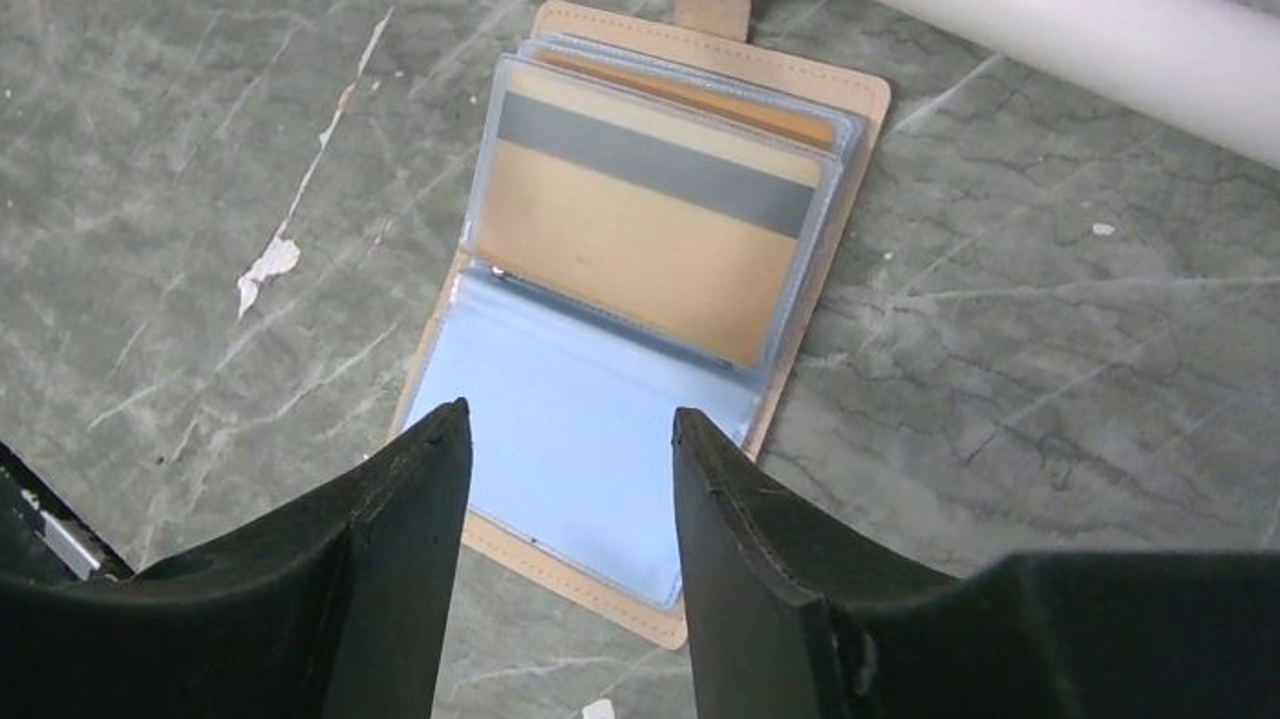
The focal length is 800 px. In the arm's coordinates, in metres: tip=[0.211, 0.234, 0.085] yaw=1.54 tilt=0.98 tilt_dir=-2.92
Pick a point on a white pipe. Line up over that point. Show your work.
White pipe: pixel (1205, 63)
Where the gripper would land: (675, 408)
Error right in the image ≈ 0.120 m
Error up in the image ≈ 0.072 m
Image right, in the arm's axes = (cos(yaw), sin(yaw)) = (cos(1.54), sin(1.54)) = (0.031, 1.000)
Image up, in the arm's axes = (-sin(yaw), cos(yaw)) = (-1.000, 0.031)
Move = error right × image right + error up × image up = 0.120 × (0.031, 1.000) + 0.072 × (-1.000, 0.031) = (-0.068, 0.122) m
Target = tip + move = (0.211, 0.234) + (-0.068, 0.122) = (0.143, 0.356) m
Length of the move = √((-0.068)² + 0.122²) = 0.140 m
Lined up before moving (within 0.02 m)? 0.140 ≥ 0.02, so no
